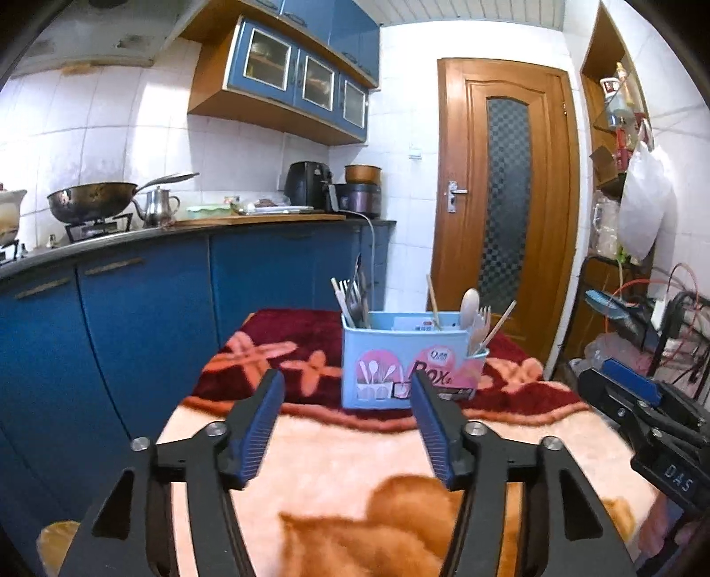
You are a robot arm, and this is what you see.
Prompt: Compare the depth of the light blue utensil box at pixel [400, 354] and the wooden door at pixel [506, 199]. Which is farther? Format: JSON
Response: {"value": "wooden door"}

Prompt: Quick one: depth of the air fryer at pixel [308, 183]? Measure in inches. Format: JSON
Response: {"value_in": 48.4}

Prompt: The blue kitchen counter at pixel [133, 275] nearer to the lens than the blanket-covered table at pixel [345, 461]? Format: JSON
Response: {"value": false}

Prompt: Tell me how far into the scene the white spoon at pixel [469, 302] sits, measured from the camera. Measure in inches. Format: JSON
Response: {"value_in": 13.9}

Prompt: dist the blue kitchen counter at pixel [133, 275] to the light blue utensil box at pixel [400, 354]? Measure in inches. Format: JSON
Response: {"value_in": 23.7}

